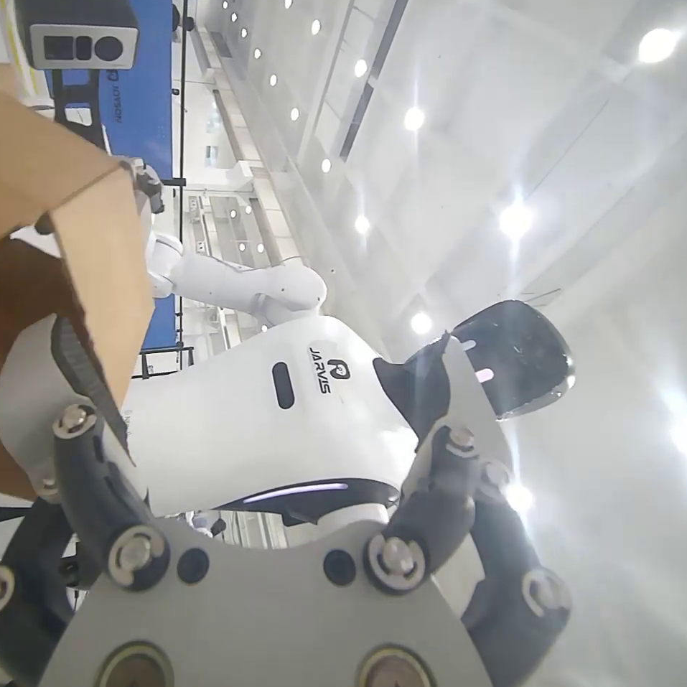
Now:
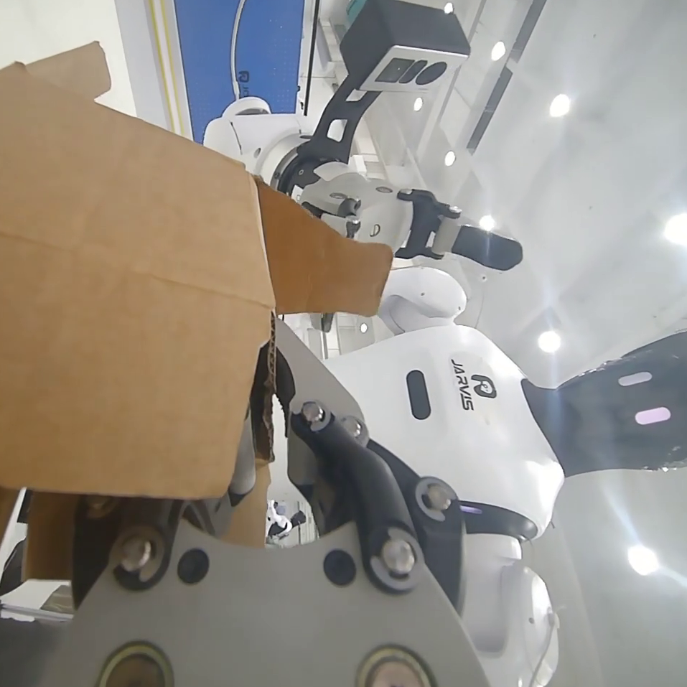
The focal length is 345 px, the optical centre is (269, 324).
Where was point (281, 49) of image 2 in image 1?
[153, 51]
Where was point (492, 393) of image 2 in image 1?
[346, 374]
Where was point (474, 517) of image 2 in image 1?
[342, 492]
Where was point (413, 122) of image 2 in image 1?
[292, 131]
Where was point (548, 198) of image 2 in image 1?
[409, 200]
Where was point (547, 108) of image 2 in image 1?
[403, 120]
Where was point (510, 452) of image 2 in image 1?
[365, 426]
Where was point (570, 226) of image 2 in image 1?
[428, 223]
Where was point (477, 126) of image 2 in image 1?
[346, 136]
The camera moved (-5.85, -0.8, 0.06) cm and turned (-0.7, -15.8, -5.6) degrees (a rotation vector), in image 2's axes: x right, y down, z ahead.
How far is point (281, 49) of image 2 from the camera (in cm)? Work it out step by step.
Match in image 1: (153, 51)
Lens distortion: too large to triangulate
Depth by eye ≈ 256.2 cm
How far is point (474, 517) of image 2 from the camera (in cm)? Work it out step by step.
Match in image 1: (342, 492)
Lens distortion: too large to triangulate
Depth by eye ≈ 39.2 cm
